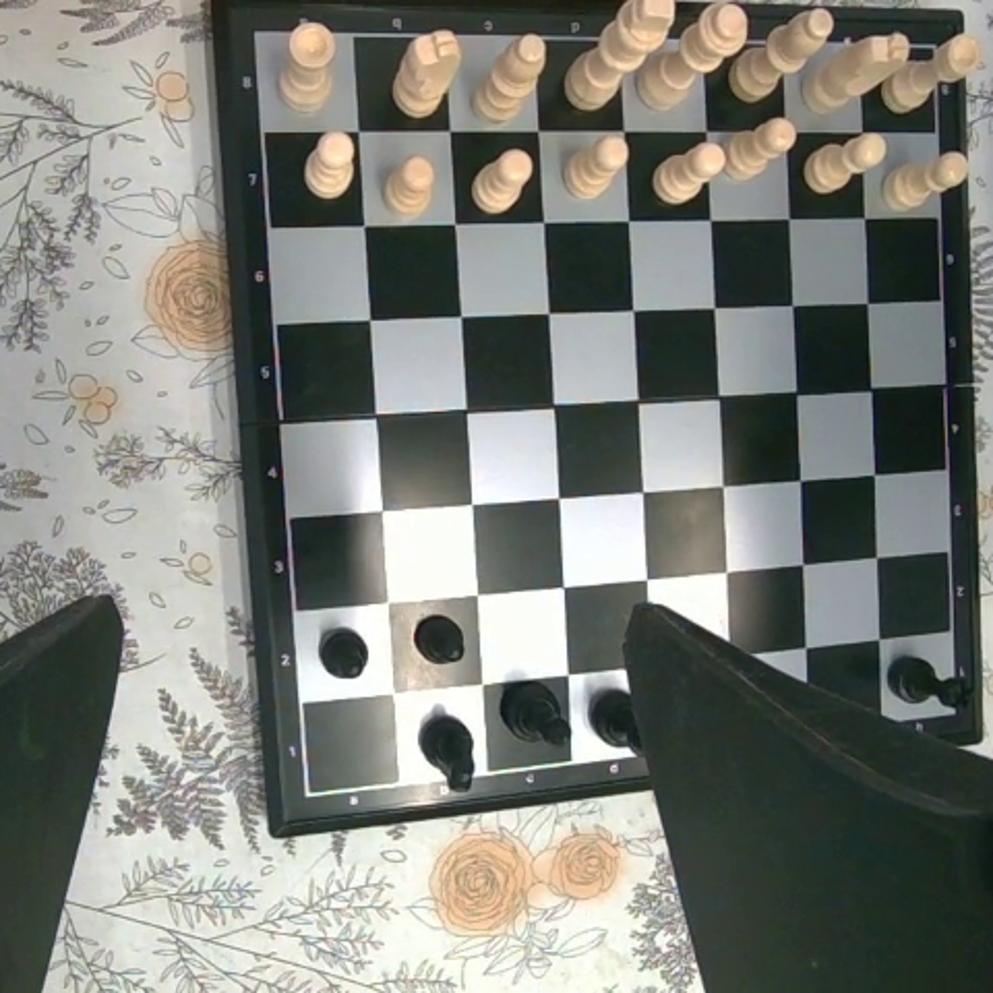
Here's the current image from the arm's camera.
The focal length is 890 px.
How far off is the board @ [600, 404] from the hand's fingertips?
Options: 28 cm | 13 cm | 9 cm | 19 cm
19 cm

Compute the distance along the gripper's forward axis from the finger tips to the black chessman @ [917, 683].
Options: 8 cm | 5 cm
8 cm

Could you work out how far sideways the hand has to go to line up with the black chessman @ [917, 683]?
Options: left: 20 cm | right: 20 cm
right: 20 cm

